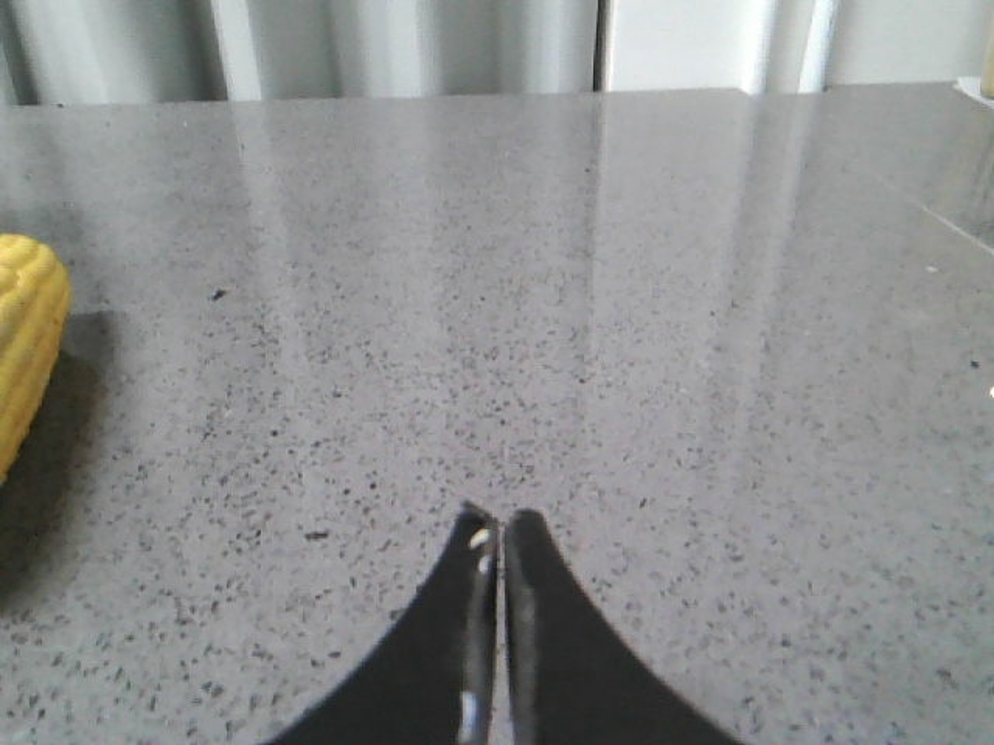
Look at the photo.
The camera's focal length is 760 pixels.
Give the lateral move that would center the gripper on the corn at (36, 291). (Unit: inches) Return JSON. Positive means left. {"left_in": 6}
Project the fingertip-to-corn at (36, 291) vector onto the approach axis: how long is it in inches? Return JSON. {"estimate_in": 5}
